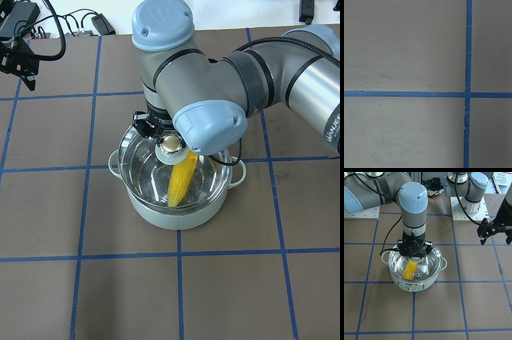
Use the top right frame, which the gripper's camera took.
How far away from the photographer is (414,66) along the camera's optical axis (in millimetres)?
484

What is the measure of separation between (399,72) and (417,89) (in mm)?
43

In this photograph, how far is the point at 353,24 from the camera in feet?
1.581

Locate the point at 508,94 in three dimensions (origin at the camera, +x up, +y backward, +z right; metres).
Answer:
(-0.019, -0.482, 0.142)

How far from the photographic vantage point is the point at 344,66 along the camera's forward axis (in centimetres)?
48.9

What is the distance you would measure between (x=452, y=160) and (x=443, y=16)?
0.849 feet

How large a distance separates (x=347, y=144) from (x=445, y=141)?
178mm

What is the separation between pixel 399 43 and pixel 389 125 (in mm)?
147

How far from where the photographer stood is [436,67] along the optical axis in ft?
1.583

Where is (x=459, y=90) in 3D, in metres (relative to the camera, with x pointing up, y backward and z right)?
(-0.012, -0.484, 0.056)

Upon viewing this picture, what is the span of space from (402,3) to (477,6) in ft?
0.425

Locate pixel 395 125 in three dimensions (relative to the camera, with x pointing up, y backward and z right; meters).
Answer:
(-0.075, -0.494, -0.059)

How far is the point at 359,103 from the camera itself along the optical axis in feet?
1.618

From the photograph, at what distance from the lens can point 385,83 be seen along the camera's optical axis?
1.603 ft

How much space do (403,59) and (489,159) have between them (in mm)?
238

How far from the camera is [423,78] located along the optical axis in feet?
1.591

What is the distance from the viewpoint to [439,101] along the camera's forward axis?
487 millimetres

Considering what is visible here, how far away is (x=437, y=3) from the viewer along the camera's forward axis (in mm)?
473
